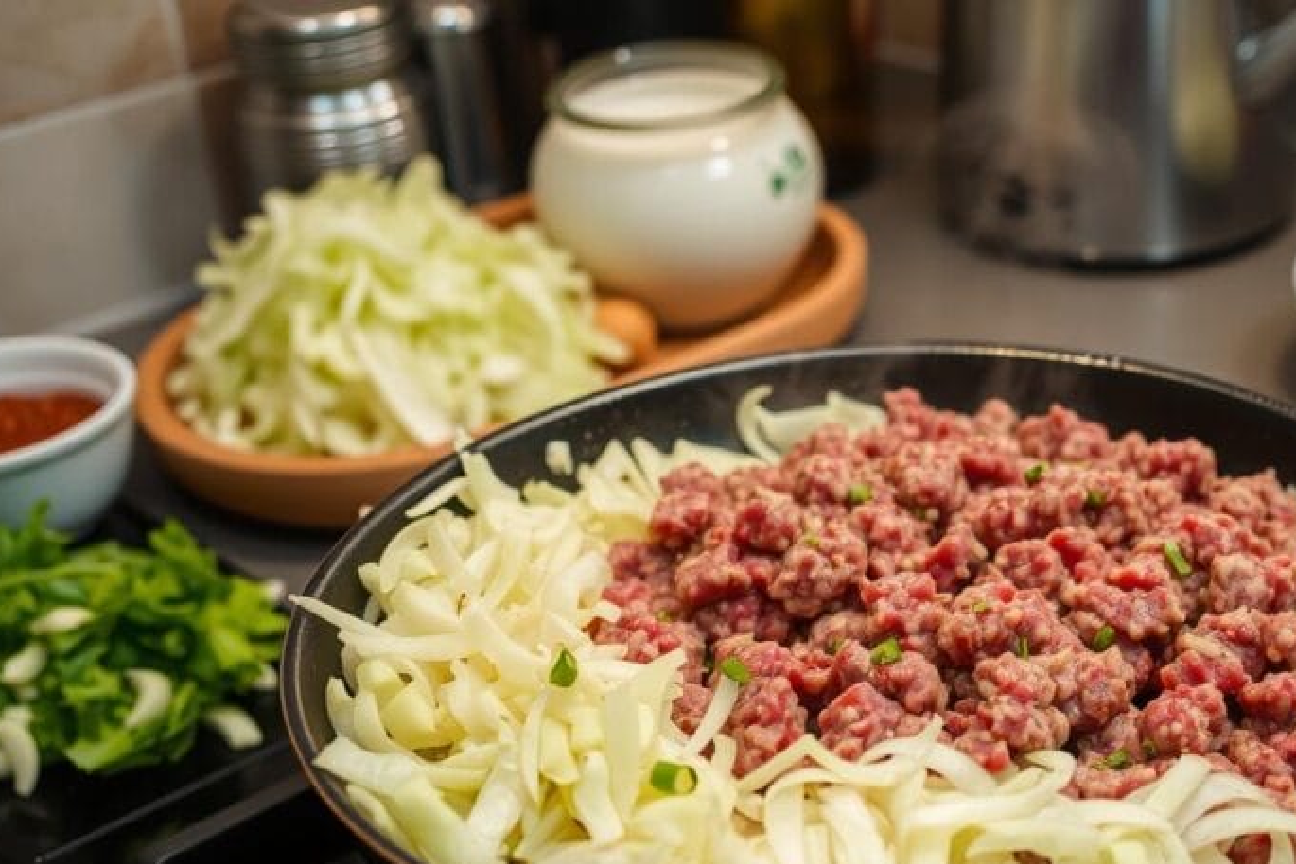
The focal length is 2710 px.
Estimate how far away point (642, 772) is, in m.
0.659
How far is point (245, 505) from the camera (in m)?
0.893
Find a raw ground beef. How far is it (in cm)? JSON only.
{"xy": [1015, 605], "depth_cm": 69.3}
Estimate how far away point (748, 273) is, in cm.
96.5
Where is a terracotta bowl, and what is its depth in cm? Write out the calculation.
Position in the image: (375, 475)
Endpoints: (173, 475), (863, 278)
Apparent span = √((863 − 173)² + (475 − 278)²) = 718 px
Real span ≈ 24.2 cm
Depth = focal length × real span ÷ apparent span = 2710 × 24.2 ÷ 718 = 91.3 cm
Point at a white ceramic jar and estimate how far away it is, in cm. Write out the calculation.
Position in the image: (680, 176)
Endpoints: (564, 76), (788, 273)
Apparent span = √((788 − 564)² + (273 − 76)²) = 298 px
Real span ≈ 10.6 cm
Depth = focal length × real span ÷ apparent span = 2710 × 10.6 ÷ 298 = 96.4 cm
